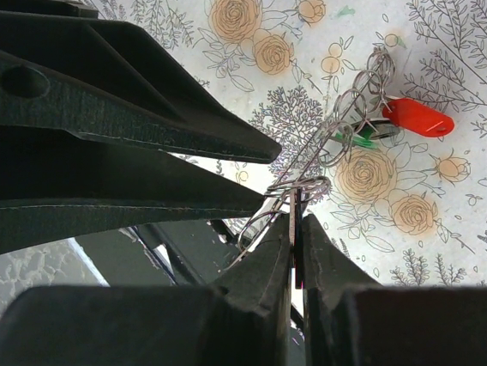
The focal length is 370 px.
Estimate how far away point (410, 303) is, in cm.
3.2
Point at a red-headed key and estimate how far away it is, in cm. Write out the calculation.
Position in the image: (412, 116)
Opposite edges: (387, 104), (448, 133)
Span in the image = √((448 − 387)² + (133 − 104)²) = 68 px
Real span ≈ 4.0 cm
Depth = focal length × real span ÷ span in the image = 370 × 4.0 ÷ 68 = 21.8 cm
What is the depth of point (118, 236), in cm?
31.9
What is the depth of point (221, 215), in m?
0.140
